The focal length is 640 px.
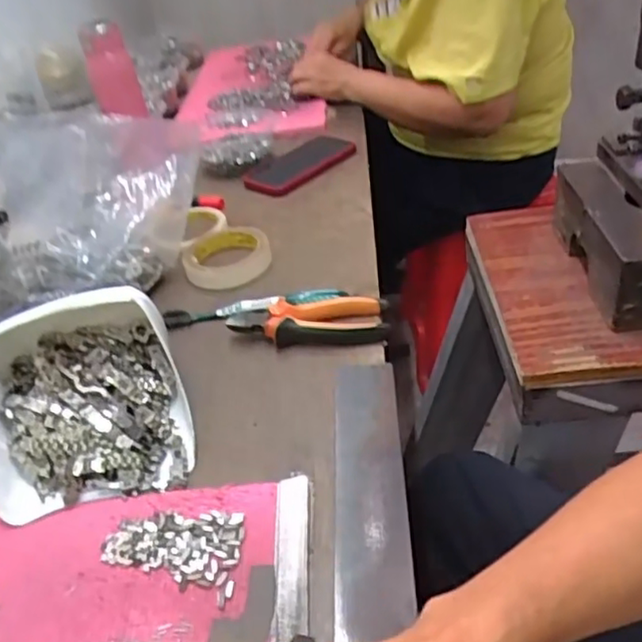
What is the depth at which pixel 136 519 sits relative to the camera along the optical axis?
44.6 centimetres

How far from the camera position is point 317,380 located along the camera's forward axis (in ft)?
1.777

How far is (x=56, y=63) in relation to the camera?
1177mm

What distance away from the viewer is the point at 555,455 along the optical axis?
627mm

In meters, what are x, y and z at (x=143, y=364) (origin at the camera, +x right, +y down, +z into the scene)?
(-0.158, 0.038, 0.564)

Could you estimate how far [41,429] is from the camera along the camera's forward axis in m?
0.493

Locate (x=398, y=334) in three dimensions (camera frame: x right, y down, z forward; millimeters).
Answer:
(197, 33, 1620)

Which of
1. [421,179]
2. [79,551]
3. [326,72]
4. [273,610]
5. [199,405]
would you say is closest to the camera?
[273,610]

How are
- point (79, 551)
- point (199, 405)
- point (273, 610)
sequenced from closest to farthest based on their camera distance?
point (273, 610) < point (79, 551) < point (199, 405)

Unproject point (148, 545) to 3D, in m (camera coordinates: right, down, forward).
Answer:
(-0.115, 0.150, 0.425)

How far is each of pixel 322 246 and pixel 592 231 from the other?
0.943ft

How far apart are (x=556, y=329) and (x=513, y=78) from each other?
0.590 metres

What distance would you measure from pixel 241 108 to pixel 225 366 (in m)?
0.662

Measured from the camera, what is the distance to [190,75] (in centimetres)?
139.1

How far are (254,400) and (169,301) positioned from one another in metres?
0.228

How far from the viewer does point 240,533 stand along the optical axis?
0.424 m

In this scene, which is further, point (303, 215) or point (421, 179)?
point (421, 179)

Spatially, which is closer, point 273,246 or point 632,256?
point 632,256

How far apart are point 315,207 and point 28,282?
1.145 ft

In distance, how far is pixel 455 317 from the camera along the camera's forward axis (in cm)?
92.4

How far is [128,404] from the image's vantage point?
509 mm

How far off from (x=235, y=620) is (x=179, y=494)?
0.108 m
